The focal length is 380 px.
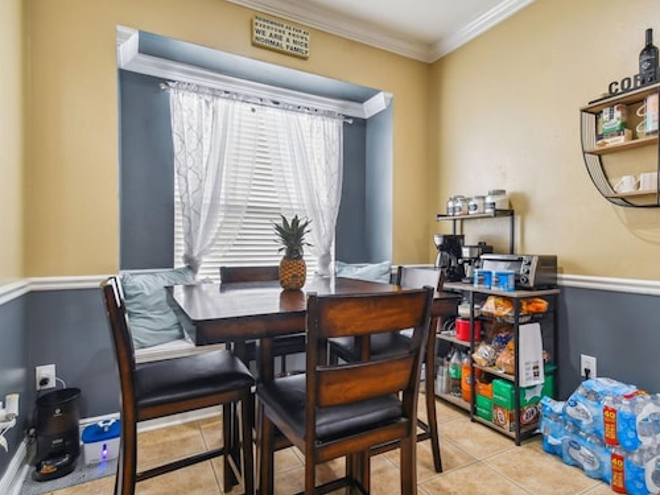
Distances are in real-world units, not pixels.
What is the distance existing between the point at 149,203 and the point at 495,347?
2688 mm

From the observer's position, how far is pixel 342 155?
11.8ft

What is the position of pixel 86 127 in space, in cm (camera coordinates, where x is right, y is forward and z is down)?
(-146, 238, -72)

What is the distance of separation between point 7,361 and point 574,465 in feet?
9.44

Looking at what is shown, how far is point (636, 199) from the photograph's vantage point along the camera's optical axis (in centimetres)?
198

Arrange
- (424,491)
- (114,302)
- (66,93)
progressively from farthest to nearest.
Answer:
(66,93) > (424,491) > (114,302)

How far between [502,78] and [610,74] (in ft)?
2.73

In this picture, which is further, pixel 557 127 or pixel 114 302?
pixel 557 127

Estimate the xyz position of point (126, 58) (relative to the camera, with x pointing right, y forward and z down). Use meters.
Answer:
(-1.42, 2.76, -1.33)

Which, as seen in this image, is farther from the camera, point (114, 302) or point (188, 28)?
point (188, 28)

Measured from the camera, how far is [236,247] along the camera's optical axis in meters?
3.24

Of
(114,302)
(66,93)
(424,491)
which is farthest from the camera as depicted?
(66,93)

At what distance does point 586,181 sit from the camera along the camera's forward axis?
224cm

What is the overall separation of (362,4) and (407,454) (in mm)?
2991

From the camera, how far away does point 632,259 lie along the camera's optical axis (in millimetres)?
2011

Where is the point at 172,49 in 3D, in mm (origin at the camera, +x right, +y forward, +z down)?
(-1100, 2747, -1394)

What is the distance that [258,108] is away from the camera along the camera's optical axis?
3.24m

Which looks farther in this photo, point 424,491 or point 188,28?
point 188,28

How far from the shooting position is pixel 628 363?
6.62ft

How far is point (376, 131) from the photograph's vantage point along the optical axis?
3.67 meters

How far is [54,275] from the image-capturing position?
2288 millimetres

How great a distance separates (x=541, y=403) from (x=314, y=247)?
6.94 ft

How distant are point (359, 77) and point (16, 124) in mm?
2359
